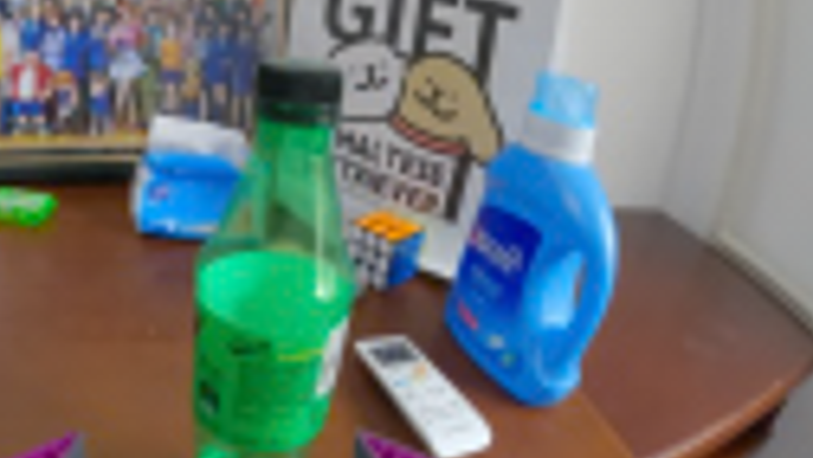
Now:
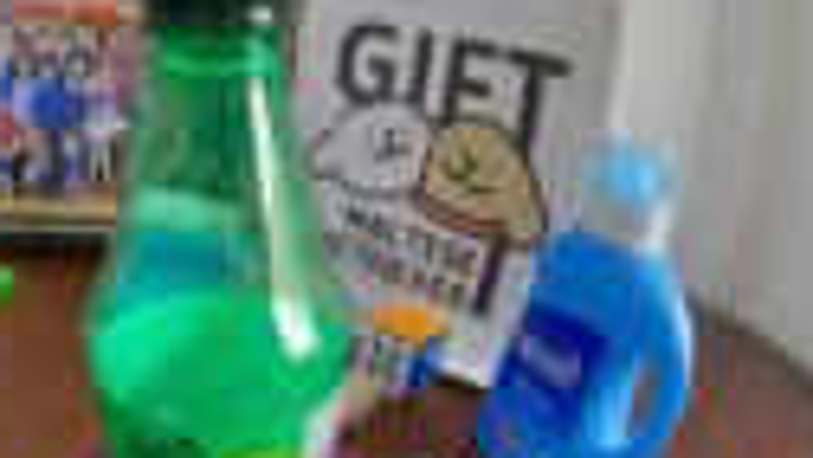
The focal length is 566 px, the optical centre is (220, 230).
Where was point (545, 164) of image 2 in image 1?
[498, 92]
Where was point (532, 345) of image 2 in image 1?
[484, 239]
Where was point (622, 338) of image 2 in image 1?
[553, 232]
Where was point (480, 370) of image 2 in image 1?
[448, 265]
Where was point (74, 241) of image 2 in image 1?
[104, 168]
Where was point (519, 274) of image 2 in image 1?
[477, 183]
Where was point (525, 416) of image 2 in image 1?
[480, 299]
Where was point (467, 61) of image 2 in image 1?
[433, 6]
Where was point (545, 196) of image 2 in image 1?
[499, 119]
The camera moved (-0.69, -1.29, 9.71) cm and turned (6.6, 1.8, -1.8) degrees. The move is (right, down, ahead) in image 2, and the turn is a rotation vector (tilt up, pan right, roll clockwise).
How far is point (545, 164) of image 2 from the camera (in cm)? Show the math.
Match in image 1: (498, 92)
Lens distortion: too large to triangulate
Depth ≈ 37.9 cm
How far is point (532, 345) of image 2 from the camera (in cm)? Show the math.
Match in image 1: (484, 239)
Lens distortion: too large to triangulate
Depth ≈ 32.5 cm
